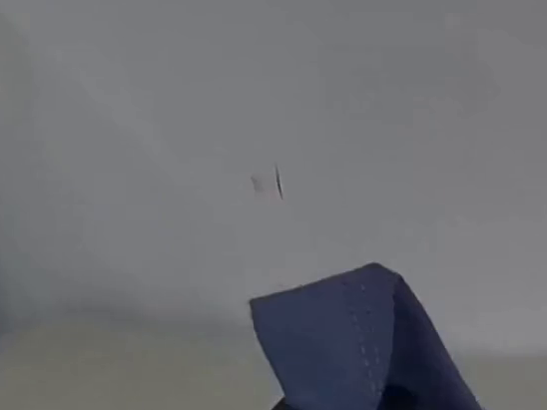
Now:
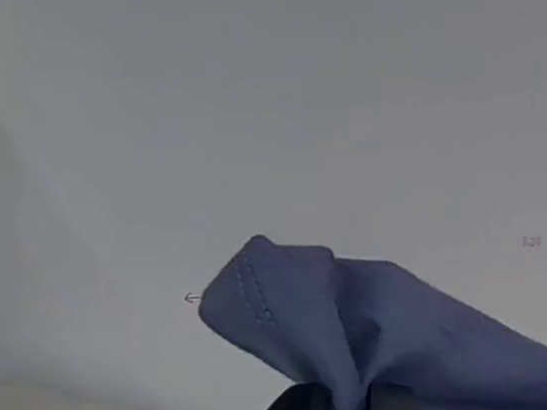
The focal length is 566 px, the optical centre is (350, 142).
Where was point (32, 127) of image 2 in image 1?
[36, 3]
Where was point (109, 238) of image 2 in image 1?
[147, 122]
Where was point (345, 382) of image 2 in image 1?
on the gripper
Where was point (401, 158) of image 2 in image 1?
out of view
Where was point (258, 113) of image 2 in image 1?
out of view
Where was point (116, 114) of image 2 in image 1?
out of view
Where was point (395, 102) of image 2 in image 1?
out of view
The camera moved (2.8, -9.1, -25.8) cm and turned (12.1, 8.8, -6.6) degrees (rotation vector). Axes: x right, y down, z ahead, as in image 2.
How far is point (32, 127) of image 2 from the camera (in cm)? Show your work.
Match in image 1: (36, 3)
Lens distortion: too large to triangulate
Depth: about 100.9 cm
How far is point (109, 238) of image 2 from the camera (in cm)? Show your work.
Match in image 1: (147, 122)
Lens distortion: too large to triangulate
Depth: about 103.1 cm
